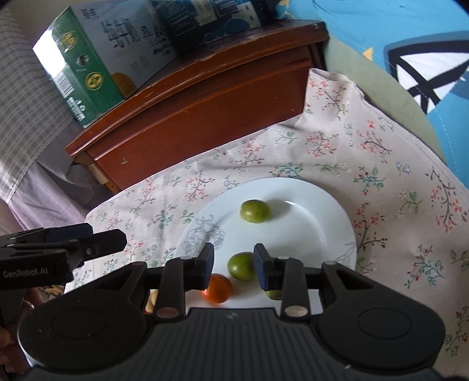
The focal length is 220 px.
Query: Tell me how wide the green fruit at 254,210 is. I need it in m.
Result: roughly 0.035 m
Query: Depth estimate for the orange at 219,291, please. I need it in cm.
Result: Its depth is about 19.6 cm.
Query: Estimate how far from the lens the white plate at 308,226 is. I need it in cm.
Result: I'd estimate 22.7 cm.
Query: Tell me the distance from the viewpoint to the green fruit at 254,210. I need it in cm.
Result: Estimated at 24.3 cm.
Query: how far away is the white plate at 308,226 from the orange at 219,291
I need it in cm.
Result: My estimate is 11.7 cm.
